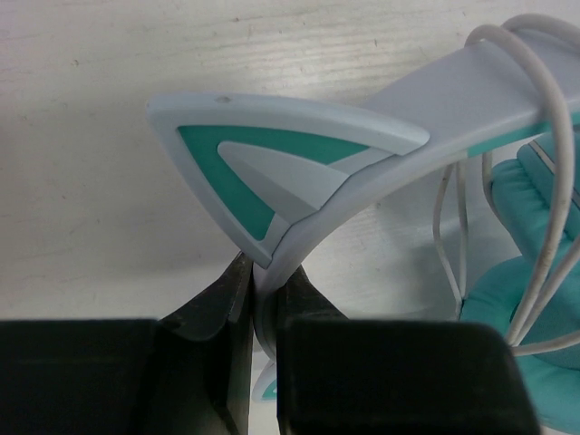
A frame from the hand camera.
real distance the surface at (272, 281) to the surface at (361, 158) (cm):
4.4
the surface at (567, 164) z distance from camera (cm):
7.1
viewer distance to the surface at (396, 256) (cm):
20.5
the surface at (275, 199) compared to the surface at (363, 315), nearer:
surface at (275, 199)
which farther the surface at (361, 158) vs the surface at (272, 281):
surface at (272, 281)
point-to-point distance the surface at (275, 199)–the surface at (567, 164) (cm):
6.1
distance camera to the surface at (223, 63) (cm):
16.1
